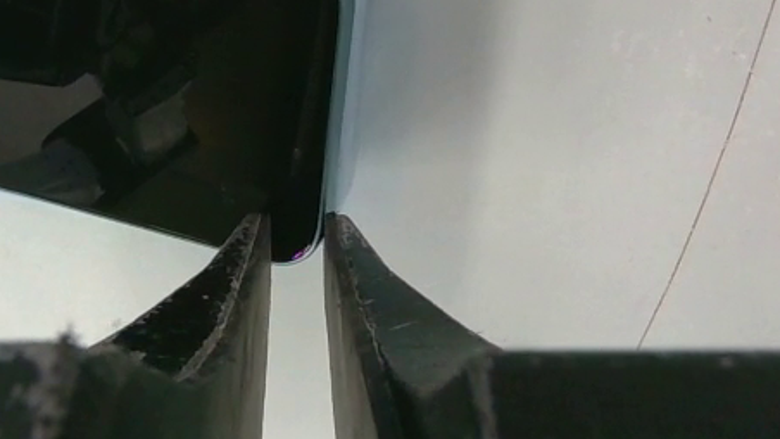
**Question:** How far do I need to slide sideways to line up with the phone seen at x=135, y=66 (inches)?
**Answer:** 1.5 left

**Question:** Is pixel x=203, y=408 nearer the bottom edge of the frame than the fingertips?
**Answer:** yes

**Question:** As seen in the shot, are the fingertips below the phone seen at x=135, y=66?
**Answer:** yes

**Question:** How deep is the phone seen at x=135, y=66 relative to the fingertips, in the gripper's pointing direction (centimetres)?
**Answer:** 3.5

